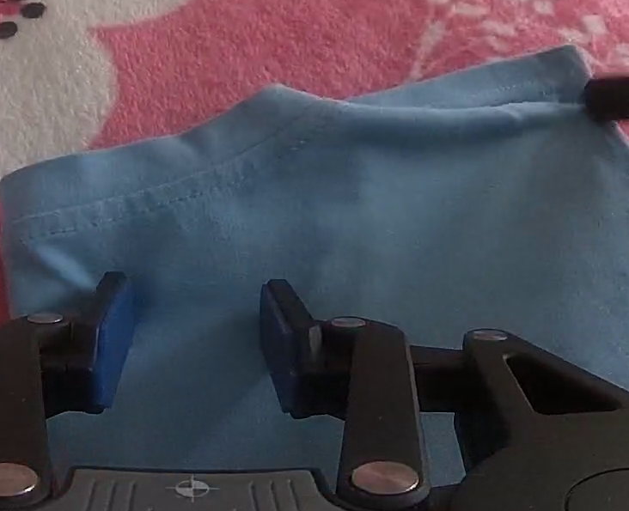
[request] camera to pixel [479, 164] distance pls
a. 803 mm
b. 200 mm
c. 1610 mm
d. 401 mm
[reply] b
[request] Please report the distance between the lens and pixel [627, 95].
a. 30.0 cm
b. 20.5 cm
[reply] b
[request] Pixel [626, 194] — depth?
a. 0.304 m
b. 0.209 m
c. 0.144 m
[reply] b
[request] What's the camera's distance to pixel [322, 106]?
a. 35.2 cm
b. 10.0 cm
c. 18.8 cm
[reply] c
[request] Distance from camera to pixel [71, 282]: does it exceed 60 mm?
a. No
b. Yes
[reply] b
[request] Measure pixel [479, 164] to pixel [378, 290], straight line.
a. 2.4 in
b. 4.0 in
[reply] a
